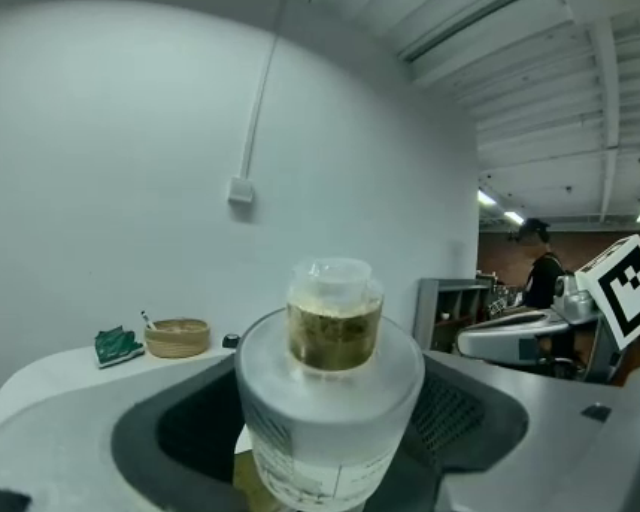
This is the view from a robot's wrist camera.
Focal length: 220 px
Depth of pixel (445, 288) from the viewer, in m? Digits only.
1.29
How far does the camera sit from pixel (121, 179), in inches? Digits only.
25
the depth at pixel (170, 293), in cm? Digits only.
74
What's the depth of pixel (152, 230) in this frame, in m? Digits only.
0.70
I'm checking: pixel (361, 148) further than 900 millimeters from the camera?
yes
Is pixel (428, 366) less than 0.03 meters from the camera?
no
